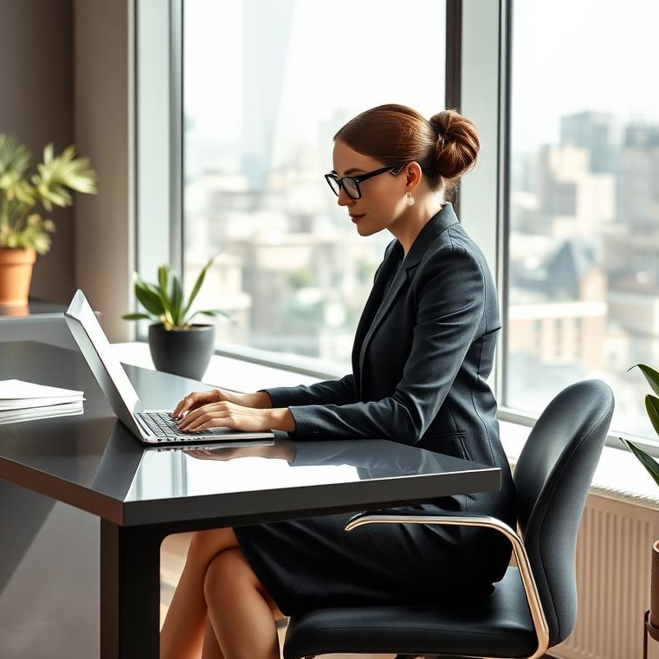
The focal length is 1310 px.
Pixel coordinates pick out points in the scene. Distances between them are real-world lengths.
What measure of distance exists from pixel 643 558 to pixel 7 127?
3584mm

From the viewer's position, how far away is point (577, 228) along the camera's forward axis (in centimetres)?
399

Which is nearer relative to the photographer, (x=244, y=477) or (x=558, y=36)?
(x=244, y=477)

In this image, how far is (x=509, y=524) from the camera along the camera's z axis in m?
2.55

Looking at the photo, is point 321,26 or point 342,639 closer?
point 342,639

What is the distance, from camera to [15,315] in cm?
506

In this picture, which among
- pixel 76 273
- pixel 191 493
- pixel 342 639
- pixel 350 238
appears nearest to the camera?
pixel 191 493

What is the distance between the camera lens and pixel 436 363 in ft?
7.92

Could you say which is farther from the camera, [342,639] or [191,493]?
[342,639]

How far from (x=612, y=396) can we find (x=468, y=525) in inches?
15.5

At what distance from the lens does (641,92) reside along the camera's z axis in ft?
12.3

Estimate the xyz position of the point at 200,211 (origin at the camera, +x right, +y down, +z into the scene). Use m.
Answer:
(-0.55, -0.51, 5.61)

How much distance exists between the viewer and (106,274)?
580 cm

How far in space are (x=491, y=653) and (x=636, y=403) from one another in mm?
1671

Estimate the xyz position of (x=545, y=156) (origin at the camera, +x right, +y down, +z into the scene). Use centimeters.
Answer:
(67, -54, 405)

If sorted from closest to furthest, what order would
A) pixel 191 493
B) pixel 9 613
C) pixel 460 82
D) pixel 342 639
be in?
pixel 191 493 → pixel 342 639 → pixel 9 613 → pixel 460 82

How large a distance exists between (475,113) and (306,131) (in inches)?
45.2

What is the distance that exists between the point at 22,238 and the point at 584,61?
2.59 meters

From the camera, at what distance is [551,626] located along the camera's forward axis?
7.51 ft

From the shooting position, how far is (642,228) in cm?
378

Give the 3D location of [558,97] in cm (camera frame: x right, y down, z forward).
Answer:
(70, -71, 400)

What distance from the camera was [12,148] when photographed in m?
5.63

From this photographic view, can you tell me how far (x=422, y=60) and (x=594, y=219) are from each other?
3.09ft
